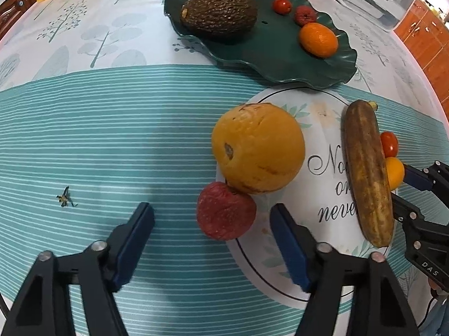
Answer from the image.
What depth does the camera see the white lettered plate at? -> 16 centimetres
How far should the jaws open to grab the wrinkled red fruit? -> 3 centimetres
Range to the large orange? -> 9 centimetres
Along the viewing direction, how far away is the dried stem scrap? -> 12 centimetres
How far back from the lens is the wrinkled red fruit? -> 10 centimetres
